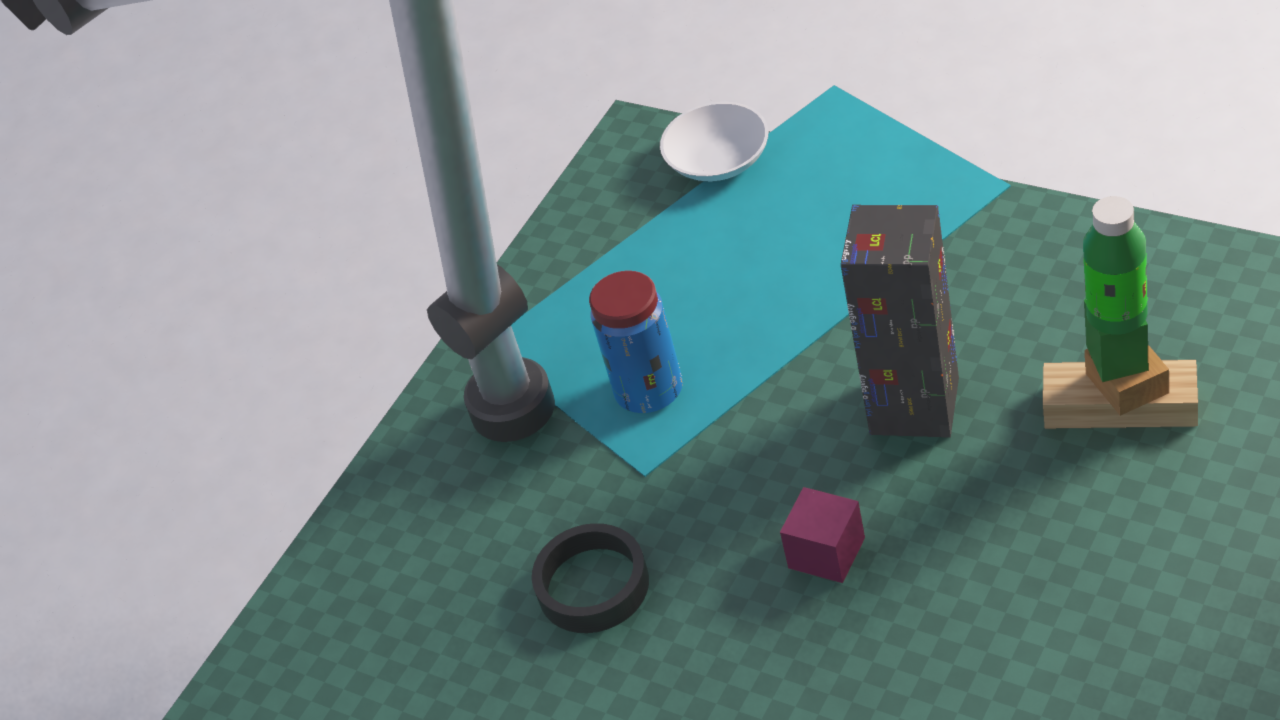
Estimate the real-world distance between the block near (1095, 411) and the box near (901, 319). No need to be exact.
0.2 m.
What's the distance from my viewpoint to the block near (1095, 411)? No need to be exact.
1.7 m.
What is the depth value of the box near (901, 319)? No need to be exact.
1.7 m.
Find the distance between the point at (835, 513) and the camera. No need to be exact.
1.7 m.
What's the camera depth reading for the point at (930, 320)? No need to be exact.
1.7 m.
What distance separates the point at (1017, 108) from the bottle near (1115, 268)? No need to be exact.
1.4 m.
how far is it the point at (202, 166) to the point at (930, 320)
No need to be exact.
1.8 m.
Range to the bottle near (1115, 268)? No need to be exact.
1.6 m.
